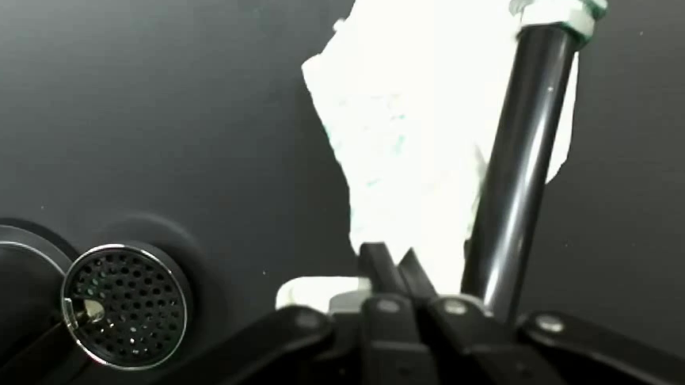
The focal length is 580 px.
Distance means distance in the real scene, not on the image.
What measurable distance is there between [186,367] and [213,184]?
29.7 centimetres

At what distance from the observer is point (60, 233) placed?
1.321 ft

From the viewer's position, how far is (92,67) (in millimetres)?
378

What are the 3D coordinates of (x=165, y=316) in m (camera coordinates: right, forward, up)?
(-0.118, 0.375, -0.083)

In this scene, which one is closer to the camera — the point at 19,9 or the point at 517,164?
the point at 517,164

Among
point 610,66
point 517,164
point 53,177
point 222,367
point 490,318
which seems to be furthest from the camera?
point 53,177

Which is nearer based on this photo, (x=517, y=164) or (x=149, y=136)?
(x=517, y=164)

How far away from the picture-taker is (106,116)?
1.261 ft

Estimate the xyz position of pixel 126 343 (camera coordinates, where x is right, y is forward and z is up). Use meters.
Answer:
(-0.147, 0.379, -0.103)

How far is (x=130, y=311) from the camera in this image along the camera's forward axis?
14.87 inches

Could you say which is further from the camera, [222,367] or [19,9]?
[19,9]

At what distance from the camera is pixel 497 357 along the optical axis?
0.339 feet

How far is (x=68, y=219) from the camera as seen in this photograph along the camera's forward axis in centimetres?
40.0

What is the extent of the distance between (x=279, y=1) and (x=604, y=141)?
0.709 feet

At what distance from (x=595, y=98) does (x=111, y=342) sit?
0.347m

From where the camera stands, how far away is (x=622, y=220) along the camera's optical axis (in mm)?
380

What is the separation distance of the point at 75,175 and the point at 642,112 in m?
0.367

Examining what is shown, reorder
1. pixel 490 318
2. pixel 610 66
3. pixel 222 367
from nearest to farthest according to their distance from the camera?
1. pixel 222 367
2. pixel 490 318
3. pixel 610 66

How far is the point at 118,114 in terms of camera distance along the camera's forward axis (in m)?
0.384

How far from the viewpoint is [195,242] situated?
0.398 meters

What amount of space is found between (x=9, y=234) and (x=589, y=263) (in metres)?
0.396

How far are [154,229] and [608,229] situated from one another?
29.8 centimetres

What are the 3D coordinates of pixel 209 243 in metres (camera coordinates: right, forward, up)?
(-0.093, 0.398, -0.036)
